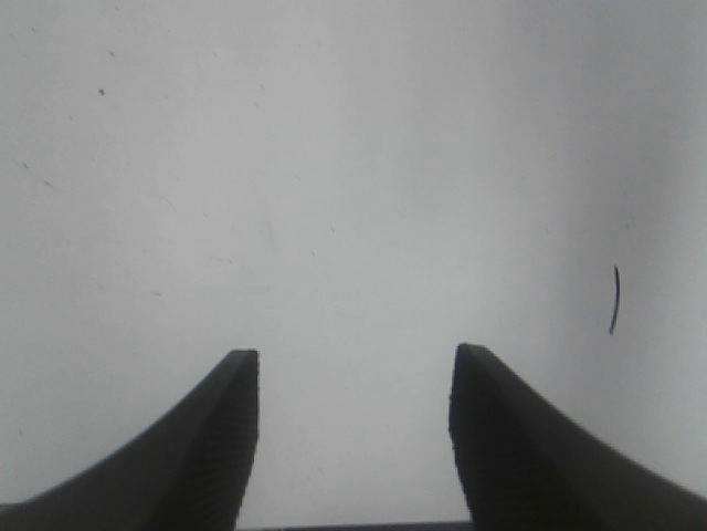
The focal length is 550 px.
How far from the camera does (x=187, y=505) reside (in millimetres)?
73

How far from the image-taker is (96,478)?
71 millimetres

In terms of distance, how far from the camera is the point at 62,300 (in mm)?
304

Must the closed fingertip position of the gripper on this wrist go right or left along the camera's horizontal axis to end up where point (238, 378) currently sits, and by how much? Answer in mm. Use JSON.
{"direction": "left", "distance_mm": 21}

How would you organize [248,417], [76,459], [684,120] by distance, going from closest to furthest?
[248,417], [684,120], [76,459]

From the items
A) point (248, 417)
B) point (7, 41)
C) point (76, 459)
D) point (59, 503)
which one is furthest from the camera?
point (76, 459)

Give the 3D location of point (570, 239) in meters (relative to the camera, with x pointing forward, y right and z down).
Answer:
(0.309, 0.121, -0.003)

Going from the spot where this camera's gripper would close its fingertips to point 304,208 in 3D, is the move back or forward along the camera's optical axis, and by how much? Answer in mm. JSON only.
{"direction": "forward", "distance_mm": 177}

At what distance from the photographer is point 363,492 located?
348mm

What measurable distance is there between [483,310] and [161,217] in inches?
7.30

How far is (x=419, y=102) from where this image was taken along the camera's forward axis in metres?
0.285

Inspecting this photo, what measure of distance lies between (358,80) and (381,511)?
0.263 metres

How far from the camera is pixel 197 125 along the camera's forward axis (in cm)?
28.3

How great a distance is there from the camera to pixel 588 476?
2.80 inches

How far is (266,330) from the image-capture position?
1.035 feet

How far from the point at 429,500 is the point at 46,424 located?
23.5 centimetres

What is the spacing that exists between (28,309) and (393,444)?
223 millimetres

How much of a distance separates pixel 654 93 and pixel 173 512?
0.306 metres

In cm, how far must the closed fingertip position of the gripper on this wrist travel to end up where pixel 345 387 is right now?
21.5

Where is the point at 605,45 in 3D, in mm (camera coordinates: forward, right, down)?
(283, 128, -101)

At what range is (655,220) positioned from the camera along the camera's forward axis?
0.309 m

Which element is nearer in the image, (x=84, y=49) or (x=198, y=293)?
(x=84, y=49)

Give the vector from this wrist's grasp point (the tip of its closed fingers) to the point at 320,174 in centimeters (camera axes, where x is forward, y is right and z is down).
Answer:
(17.2, -1.8, -6.9)

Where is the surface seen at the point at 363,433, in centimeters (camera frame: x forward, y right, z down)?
(33.7, 0.6, 11.4)

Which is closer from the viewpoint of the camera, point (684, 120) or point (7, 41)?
point (7, 41)

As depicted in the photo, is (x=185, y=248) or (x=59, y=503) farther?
(x=185, y=248)
